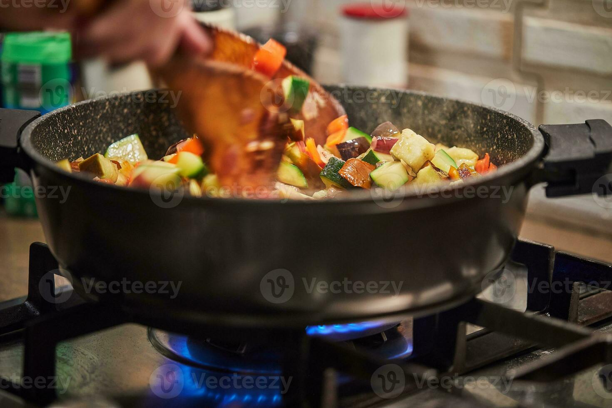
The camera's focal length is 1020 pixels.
What length does the pan rim located at column 349, row 197 have, in millimetres? Number only. Answer: 254
